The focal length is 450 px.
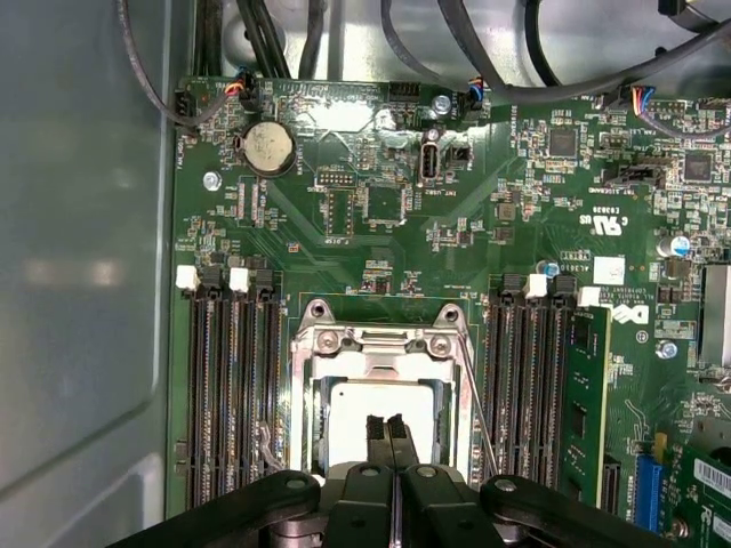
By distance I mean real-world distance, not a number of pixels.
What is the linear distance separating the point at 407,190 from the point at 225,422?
0.124 m

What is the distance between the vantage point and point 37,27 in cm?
11.2

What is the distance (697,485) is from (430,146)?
162mm

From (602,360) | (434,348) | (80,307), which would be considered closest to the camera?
(80,307)

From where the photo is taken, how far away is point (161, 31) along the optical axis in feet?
0.583

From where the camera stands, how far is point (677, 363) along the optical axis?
7.64 inches

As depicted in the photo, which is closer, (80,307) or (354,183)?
(80,307)

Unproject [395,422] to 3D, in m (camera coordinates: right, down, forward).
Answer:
(0.011, 0.049, 0.158)

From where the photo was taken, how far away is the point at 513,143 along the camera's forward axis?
0.191m

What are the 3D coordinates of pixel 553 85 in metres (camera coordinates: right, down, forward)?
(0.082, -0.085, 0.194)

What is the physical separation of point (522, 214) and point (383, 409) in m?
0.100

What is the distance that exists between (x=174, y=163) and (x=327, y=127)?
0.067 m

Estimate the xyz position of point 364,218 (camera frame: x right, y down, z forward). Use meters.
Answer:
(0.001, -0.027, 0.192)

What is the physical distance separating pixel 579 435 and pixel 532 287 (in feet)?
0.201

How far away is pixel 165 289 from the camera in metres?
0.189

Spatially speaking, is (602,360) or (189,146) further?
(189,146)

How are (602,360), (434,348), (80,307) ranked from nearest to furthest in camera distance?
(80,307)
(602,360)
(434,348)

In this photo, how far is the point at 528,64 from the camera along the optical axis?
203 mm

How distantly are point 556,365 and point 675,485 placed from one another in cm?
6.2

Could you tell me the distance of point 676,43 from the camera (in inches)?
8.03

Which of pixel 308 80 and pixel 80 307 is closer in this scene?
pixel 80 307

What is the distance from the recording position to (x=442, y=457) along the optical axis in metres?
0.192

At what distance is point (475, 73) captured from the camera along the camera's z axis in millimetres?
203
